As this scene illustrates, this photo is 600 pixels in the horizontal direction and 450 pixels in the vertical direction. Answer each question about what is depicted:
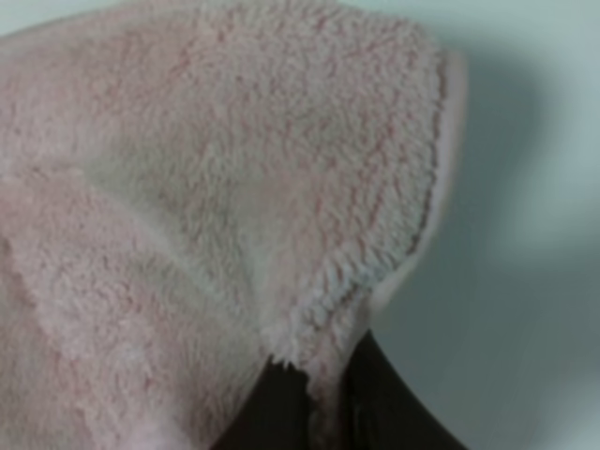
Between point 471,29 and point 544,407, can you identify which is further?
point 544,407

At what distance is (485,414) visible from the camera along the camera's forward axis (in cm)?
19.2

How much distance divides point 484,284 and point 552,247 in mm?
24

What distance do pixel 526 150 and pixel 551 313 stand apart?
54mm

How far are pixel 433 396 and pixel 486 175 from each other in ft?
0.243

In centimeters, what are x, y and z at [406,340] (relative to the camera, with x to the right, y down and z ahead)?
(3.4, 3.7, 18.6)

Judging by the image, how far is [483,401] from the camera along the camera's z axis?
191 mm

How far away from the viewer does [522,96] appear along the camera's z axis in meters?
0.173

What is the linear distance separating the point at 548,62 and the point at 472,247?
59 mm

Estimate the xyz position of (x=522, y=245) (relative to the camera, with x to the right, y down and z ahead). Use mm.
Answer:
(70, 6, 182)

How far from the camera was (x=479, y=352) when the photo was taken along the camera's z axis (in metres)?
0.188

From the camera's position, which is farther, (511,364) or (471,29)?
(511,364)

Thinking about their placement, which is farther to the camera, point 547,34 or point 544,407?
point 544,407

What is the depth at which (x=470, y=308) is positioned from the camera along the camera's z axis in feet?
0.607

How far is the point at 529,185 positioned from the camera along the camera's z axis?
0.585 ft

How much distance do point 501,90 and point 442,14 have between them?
0.028 meters

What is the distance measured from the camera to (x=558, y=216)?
0.592ft

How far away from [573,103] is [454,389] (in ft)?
0.320

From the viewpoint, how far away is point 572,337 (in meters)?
0.188

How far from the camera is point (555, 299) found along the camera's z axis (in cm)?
18.6

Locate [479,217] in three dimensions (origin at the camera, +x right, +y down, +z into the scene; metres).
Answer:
(0.056, -0.003, 0.180)
